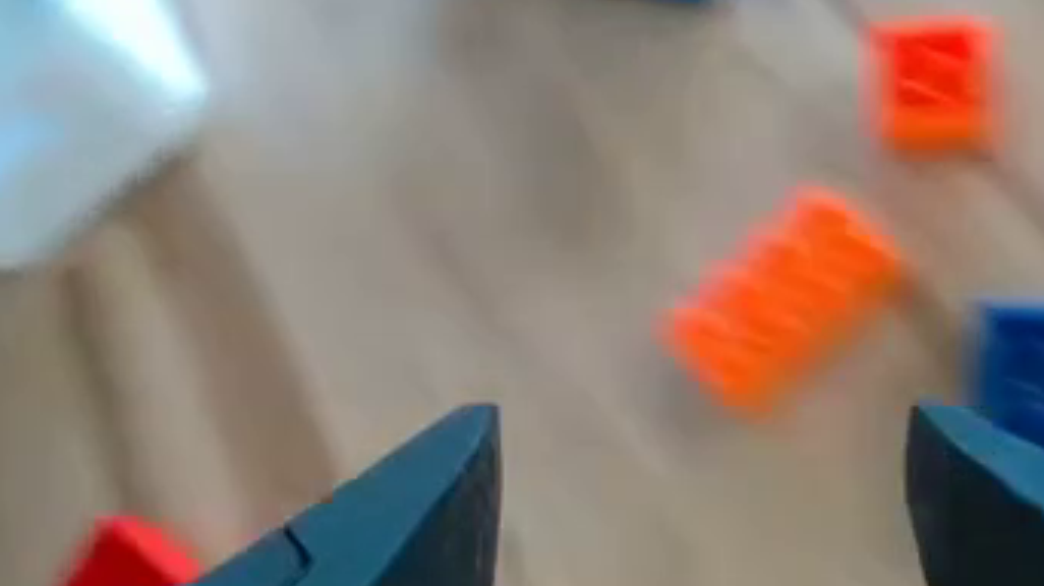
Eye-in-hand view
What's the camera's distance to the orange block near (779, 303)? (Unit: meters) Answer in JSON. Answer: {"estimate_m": 0.284}
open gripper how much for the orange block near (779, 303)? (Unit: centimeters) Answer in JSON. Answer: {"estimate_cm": 3.6}
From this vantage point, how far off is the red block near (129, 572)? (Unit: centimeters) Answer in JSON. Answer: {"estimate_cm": 32.3}
